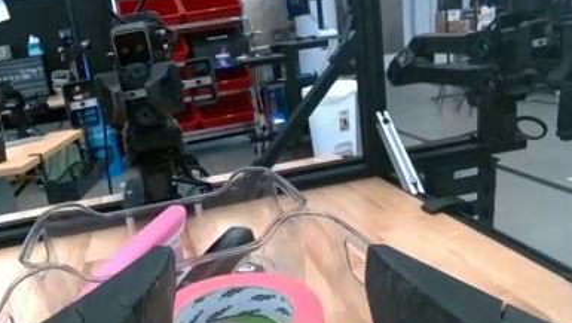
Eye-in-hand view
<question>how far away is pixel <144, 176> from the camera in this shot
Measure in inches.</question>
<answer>roughly 29.1 in</answer>
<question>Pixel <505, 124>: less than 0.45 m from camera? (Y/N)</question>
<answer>N</answer>
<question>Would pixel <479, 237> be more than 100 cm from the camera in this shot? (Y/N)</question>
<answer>N</answer>
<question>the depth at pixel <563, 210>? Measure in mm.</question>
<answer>roughly 2728 mm</answer>
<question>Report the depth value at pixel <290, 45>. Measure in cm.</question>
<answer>roughly 462.1 cm</answer>
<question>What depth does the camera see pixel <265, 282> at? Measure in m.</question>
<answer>roughly 0.359 m</answer>
